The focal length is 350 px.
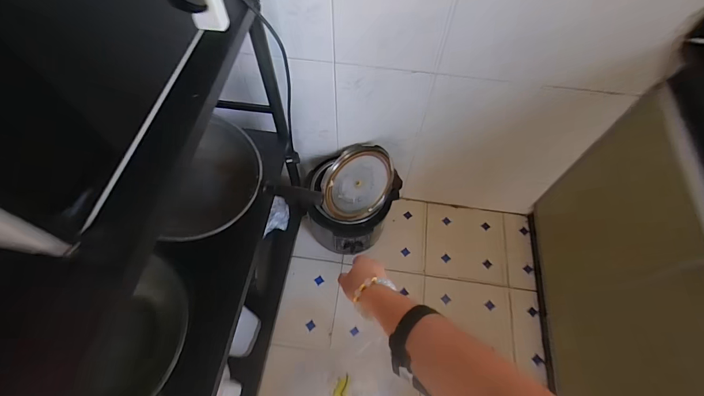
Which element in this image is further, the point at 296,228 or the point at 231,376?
the point at 296,228

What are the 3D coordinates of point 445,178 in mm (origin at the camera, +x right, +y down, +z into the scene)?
(354, -73, 1315)

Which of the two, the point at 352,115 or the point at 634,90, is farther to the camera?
the point at 352,115

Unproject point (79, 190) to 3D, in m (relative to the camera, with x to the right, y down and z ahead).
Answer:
(-0.264, -0.007, 0.337)

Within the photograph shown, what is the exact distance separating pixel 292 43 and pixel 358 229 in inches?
22.08

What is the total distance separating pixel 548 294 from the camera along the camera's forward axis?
1130mm

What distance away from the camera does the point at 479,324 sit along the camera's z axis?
3.909ft

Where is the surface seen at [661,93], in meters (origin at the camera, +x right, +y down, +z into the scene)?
(0.670, -0.226, 0.754)

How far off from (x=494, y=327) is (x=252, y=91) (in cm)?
109.1

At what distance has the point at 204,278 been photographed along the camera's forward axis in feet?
2.211

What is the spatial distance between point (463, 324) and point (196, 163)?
3.206 ft

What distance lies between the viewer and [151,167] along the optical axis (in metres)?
0.414

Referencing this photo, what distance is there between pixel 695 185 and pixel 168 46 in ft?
3.022

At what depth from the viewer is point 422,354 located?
1.134 feet

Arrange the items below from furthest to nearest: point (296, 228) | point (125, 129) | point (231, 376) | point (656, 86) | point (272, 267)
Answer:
point (296, 228) → point (272, 267) → point (231, 376) → point (656, 86) → point (125, 129)

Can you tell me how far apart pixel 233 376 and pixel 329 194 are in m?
0.602

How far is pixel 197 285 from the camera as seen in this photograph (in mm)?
662

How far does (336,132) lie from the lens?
44.11 inches

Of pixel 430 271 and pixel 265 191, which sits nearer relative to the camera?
pixel 265 191

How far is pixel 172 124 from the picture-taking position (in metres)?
0.446

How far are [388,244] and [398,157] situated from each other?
35.4 cm

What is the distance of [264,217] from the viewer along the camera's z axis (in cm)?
81.5

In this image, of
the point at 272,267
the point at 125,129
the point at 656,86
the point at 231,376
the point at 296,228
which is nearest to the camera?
the point at 125,129
